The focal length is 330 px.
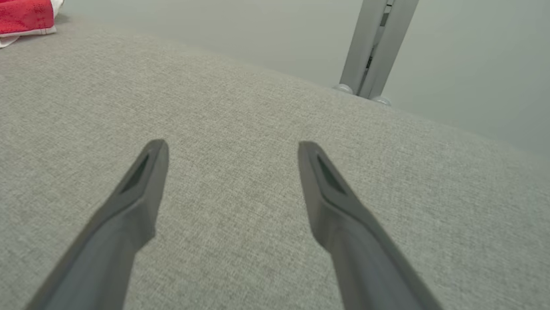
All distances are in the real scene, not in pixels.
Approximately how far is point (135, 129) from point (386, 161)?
0.17 m

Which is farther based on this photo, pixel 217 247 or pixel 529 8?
pixel 529 8

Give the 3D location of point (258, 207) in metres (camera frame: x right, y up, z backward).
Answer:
(-0.009, -0.028, -0.178)

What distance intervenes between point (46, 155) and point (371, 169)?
20.2 centimetres

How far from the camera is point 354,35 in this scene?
561mm

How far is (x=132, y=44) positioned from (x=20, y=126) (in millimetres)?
173

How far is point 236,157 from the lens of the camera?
0.674 feet

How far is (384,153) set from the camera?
240mm

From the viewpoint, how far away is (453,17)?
1.639 ft

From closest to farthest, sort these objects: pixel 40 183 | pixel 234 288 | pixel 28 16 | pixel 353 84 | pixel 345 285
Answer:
1. pixel 345 285
2. pixel 234 288
3. pixel 40 183
4. pixel 28 16
5. pixel 353 84

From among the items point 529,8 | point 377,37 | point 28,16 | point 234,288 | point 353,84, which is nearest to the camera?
point 234,288

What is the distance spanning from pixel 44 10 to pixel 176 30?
0.40 meters

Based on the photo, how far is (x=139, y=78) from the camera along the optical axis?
0.877ft

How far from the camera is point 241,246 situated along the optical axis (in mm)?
158

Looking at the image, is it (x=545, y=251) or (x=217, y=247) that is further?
(x=545, y=251)

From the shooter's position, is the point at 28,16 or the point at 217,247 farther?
the point at 28,16

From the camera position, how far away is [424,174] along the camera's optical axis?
22.9 cm

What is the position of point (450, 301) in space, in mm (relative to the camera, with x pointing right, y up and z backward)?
(75, -62, -159)

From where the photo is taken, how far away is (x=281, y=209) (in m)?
0.18

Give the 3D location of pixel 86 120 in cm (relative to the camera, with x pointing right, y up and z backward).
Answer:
(-13.1, 2.3, -21.0)

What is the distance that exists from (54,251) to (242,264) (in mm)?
86

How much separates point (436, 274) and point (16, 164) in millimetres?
228

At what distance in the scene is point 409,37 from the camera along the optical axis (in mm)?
535
